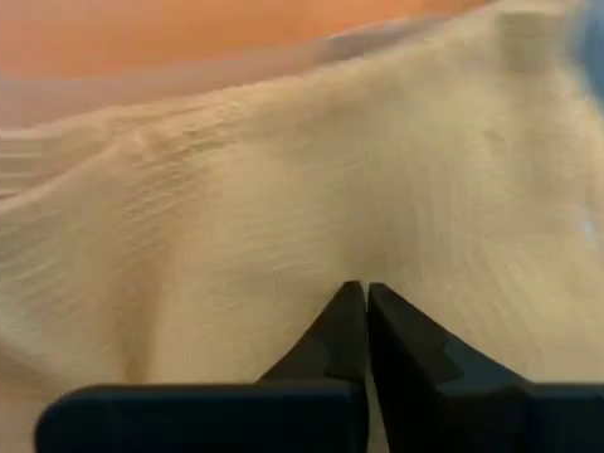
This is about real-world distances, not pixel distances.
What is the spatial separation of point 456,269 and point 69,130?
11.7 cm

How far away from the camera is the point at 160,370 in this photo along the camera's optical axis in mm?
112

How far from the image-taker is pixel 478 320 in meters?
0.113

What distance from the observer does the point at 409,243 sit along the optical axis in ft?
0.382

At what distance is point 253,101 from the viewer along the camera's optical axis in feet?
0.396

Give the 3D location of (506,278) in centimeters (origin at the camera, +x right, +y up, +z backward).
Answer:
(6.0, -1.5, -11.6)

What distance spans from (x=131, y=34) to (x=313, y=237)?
93mm

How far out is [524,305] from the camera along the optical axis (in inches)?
4.50

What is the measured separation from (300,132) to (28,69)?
0.302ft

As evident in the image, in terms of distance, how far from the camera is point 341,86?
0.119m

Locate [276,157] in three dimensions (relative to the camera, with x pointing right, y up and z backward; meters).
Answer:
(-0.007, 0.020, -0.121)

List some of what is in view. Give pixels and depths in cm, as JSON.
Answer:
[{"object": "orange cloth", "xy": [237, 214], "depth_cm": 11.8}]

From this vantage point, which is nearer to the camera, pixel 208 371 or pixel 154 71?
pixel 208 371

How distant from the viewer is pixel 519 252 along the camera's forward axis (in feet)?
0.387

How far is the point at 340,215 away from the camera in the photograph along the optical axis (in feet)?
0.387

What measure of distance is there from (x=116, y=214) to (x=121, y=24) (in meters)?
0.068
